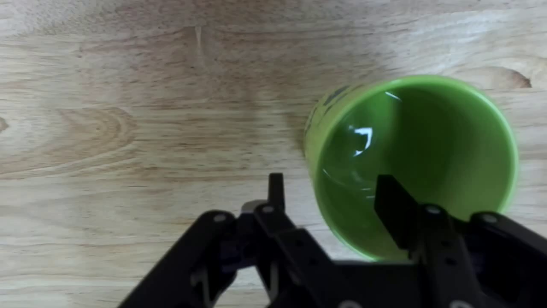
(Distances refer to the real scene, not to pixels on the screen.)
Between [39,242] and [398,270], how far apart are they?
0.281 meters

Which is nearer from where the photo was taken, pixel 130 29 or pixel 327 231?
pixel 130 29

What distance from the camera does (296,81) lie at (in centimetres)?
21.7

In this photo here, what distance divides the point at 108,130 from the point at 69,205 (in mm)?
71

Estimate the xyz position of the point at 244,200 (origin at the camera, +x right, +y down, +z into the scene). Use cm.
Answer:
(-2.3, 3.4, 24.0)

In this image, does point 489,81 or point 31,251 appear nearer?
point 489,81

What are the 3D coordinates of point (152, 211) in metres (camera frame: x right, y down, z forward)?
(-0.095, 0.043, 0.245)

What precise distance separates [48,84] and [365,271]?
24.4 centimetres

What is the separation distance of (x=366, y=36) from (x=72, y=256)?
0.283 metres

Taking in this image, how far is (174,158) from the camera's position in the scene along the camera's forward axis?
23.4cm

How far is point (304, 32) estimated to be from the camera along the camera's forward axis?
0.210 meters

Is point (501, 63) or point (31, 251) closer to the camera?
point (501, 63)

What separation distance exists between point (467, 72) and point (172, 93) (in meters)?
0.203

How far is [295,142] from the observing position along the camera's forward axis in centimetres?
22.8

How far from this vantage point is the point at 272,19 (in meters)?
0.208

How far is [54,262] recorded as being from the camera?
25.8 cm

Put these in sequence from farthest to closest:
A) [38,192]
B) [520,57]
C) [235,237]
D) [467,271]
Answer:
[38,192] → [520,57] → [235,237] → [467,271]

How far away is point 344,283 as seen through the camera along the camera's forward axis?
0.252ft

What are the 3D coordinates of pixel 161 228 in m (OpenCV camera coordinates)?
(-0.090, 0.058, 0.248)

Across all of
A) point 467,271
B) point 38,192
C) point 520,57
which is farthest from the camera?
point 38,192

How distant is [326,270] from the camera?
0.084m

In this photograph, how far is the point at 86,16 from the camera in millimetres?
212

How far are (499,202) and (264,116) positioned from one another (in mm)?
145
